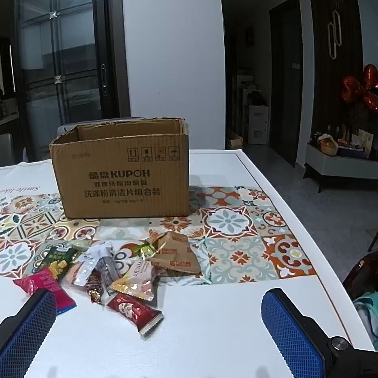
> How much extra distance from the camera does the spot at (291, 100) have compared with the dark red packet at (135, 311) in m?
Just about 2.58m.
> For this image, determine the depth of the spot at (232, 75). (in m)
I'd say 3.81m.
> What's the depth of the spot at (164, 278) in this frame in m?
Close to 0.31m.
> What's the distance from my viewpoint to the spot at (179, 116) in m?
I'd estimate 1.52m.
